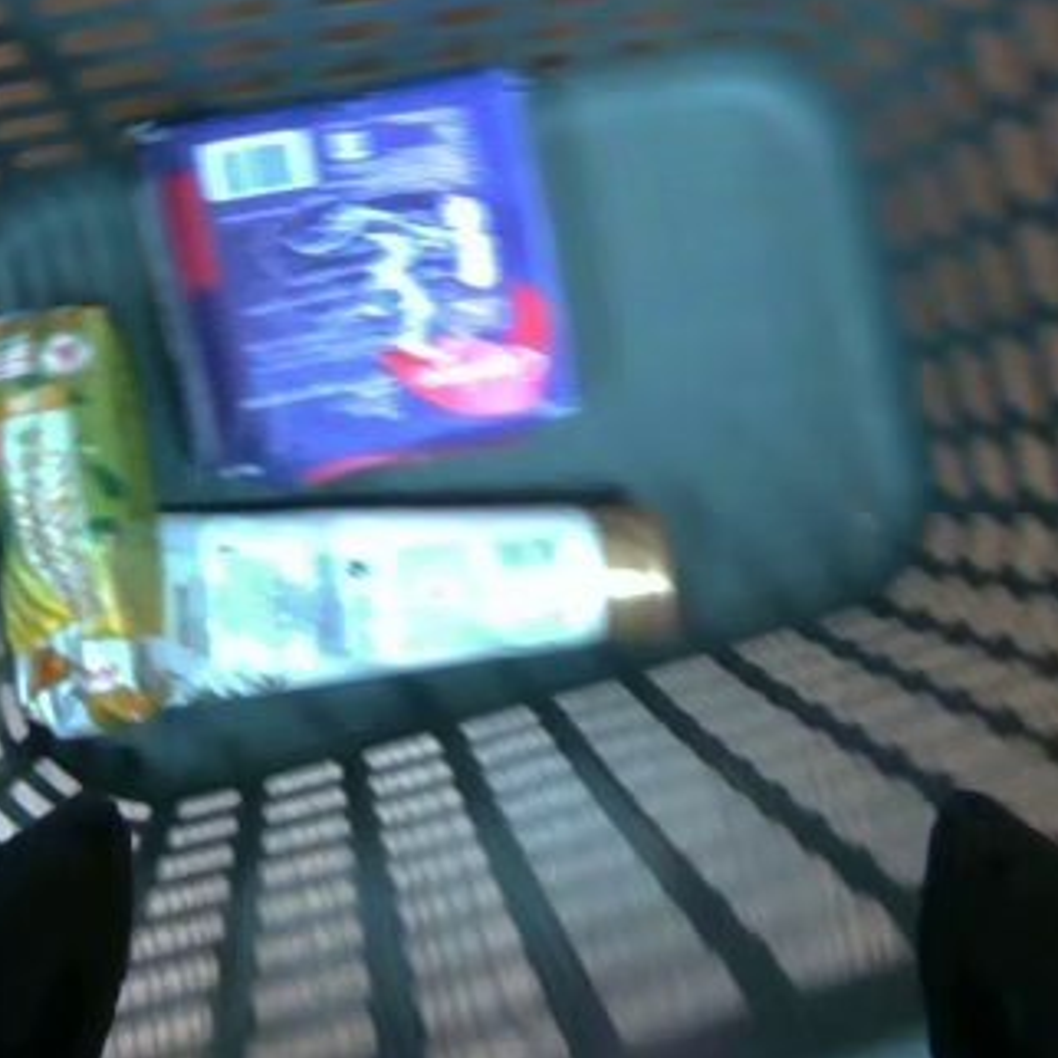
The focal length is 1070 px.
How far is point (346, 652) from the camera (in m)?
0.374
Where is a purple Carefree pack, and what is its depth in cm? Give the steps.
Location: (366, 320)
Endpoints: (168, 315), (551, 251)
Apparent size = √((551 - 168)² + (315 - 251)²) = 388 px
True size ≈ 12.9 cm
Distance = focal length · true size / apparent size = 1070 · 12.9 / 388 = 35.6 cm
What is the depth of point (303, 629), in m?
0.373
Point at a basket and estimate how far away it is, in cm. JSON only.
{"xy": [1046, 188], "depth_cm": 34.4}
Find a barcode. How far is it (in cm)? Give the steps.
Location: (251, 165)
Endpoints: (202, 174), (312, 156)
Apparent size = √((312 - 202)² + (174 - 156)²) = 111 px
True size ≈ 3.6 cm
Distance = focal length · true size / apparent size = 1070 · 3.6 / 111 = 34.7 cm
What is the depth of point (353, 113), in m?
0.353
